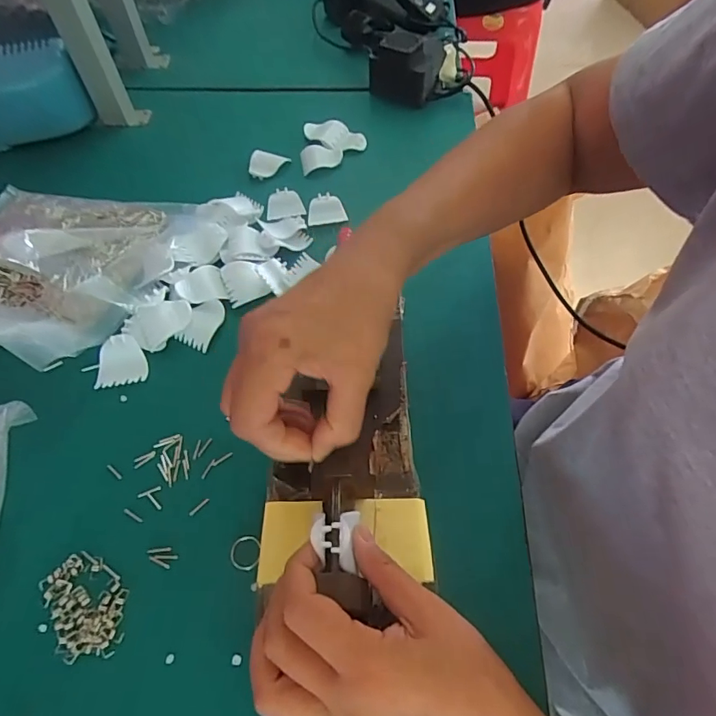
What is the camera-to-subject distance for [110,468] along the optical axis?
1.147 feet

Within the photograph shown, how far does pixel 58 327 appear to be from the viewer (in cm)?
37.8

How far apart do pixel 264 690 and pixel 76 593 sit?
0.15m

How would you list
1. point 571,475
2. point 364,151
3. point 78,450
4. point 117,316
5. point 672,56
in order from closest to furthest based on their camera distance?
point 672,56
point 571,475
point 78,450
point 117,316
point 364,151

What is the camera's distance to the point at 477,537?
41.4cm

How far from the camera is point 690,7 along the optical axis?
26.0cm

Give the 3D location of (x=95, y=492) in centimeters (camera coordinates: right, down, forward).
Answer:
(-18.7, 9.6, 34.1)

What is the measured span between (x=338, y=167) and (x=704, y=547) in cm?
46.3

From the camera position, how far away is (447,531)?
415mm

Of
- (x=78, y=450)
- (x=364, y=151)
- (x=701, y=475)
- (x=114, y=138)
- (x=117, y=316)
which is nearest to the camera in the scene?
(x=701, y=475)

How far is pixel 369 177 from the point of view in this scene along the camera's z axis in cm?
53.2

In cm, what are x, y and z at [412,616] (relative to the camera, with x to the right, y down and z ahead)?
(2.8, 13.5, 24.8)

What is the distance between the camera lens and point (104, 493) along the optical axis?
0.34m

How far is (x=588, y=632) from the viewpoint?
1.059 feet

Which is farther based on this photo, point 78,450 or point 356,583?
point 78,450

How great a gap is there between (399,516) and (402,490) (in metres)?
0.02

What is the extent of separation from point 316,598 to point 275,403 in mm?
99

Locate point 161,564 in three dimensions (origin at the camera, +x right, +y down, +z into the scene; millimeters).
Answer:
(-129, 135, 312)

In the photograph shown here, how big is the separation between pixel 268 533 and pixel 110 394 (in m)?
0.17

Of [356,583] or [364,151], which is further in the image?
[364,151]

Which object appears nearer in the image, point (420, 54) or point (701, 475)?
point (701, 475)

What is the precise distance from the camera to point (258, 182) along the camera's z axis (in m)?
0.50

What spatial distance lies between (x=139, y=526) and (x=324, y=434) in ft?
0.53
